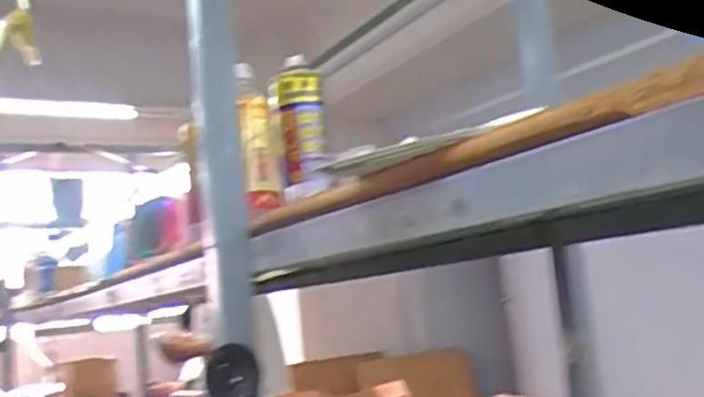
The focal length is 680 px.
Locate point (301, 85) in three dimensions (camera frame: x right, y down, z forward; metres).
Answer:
(-0.062, -0.139, 0.839)

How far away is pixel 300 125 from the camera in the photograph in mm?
816

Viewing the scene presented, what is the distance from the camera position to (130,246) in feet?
3.556

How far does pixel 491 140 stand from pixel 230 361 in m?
0.311

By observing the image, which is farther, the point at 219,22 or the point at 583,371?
the point at 583,371

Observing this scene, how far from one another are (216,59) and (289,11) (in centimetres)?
127.2

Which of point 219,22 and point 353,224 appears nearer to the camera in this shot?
point 353,224

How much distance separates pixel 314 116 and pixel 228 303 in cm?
30.2

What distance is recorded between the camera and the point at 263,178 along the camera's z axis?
71.8 centimetres

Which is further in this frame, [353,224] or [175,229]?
[175,229]

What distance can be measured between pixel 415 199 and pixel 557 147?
0.110m

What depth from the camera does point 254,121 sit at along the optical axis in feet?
2.417

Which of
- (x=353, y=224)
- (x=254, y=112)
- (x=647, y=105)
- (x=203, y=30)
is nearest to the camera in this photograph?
(x=647, y=105)

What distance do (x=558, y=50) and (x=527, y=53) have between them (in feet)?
0.151

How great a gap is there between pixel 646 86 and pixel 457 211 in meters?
0.124

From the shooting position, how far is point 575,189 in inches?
12.11

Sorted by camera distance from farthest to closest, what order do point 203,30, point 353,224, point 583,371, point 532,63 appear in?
point 532,63 > point 583,371 > point 203,30 > point 353,224

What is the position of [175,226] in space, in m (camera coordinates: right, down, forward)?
(-0.223, 0.035, 0.861)

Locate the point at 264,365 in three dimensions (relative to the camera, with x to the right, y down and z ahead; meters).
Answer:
(-0.357, 0.678, 2.775)

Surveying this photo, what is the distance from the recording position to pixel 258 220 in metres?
0.575

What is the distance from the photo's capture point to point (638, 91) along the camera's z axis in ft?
0.913

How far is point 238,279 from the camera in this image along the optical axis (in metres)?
0.605

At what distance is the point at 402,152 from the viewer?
0.392 m
